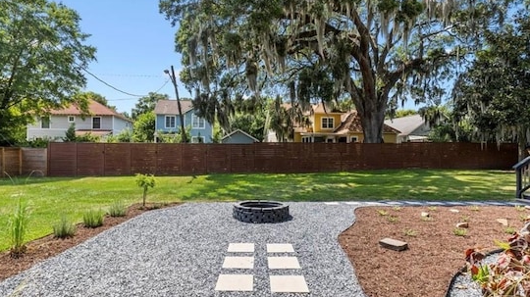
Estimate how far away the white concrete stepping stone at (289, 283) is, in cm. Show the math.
Edges: (270, 284), (307, 284)
True size: about 31.5 cm
Apparent size = 307 - 270 = 37 px
Focal length: about 340 px
Depth = focal length * true size / apparent size = 340 * 31.5 / 37 = 289.5 cm
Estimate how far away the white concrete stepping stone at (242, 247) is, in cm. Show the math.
Edges: (227, 247), (254, 247)
True size: about 31.0 cm
Apparent size = 254 - 227 = 27 px
Depth = focal length * true size / apparent size = 340 * 31.0 / 27 = 390.4 cm
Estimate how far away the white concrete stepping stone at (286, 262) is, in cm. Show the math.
Edges: (267, 262), (299, 262)
True size: about 31.5 cm
Apparent size = 299 - 267 = 32 px
Depth = focal length * true size / apparent size = 340 * 31.5 / 32 = 334.7 cm
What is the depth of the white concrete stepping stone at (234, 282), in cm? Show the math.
Edges: (216, 282), (253, 282)
True size: about 31.6 cm
Apparent size = 253 - 216 = 37 px
Depth = focal length * true size / apparent size = 340 * 31.6 / 37 = 290.4 cm
